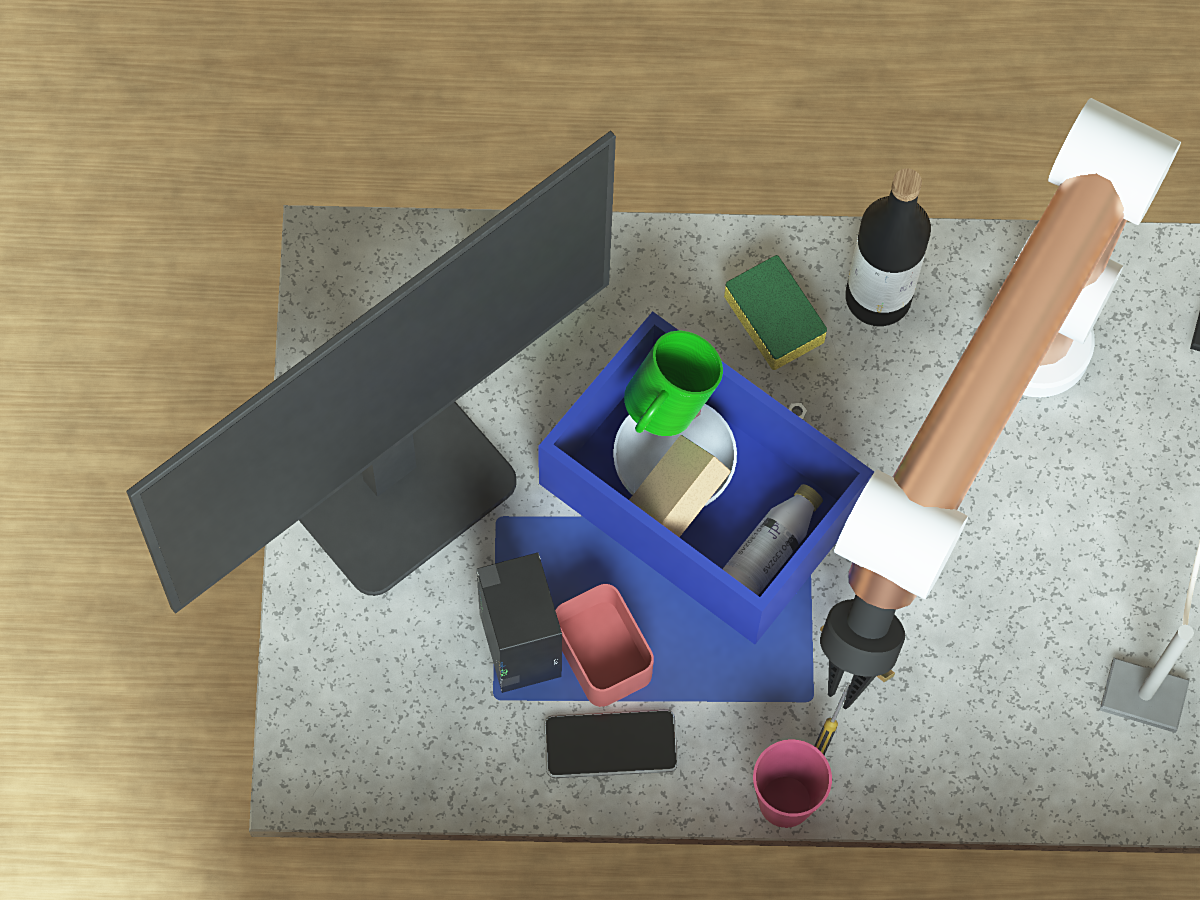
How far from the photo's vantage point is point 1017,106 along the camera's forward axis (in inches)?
170.18

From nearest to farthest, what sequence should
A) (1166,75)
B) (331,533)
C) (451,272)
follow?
(451,272) → (331,533) → (1166,75)

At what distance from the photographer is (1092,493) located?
3427mm

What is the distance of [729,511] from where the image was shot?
340.9 cm

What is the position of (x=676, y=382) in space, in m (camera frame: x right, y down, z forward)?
(0.083, -0.074, 3.368)

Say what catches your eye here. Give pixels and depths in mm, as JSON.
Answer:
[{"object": "cup", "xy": [791, 782], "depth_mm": 3302}, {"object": "bottle", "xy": [774, 540], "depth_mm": 3347}]

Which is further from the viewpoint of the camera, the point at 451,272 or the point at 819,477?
the point at 819,477

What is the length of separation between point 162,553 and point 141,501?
0.155 meters

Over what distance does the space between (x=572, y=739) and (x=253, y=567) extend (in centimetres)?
88.3

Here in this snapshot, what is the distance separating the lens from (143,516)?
9.621ft

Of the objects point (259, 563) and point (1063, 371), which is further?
point (259, 563)

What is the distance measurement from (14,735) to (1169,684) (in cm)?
152.1

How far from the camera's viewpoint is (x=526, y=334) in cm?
328.8

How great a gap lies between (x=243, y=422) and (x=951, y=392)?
2.326 feet

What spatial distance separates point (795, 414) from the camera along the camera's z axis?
332.5 cm

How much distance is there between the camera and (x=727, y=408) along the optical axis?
11.207 ft

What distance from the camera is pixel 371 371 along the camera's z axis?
3.051 meters

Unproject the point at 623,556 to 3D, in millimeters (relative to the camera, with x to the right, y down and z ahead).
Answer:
(26, 117, 3392)
